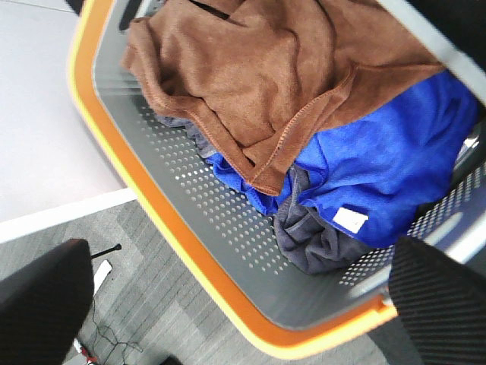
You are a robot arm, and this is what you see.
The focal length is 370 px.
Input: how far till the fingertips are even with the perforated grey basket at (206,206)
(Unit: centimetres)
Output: approx. 27.4 centimetres
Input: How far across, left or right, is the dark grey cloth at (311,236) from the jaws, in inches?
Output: right: 3.2 inches
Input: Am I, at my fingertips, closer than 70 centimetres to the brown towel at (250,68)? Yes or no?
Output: yes
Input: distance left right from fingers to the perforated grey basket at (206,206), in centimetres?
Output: left: 3.6 centimetres
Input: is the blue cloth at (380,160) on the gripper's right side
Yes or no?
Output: yes
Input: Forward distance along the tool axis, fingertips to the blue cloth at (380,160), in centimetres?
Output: approx. 23.4 centimetres
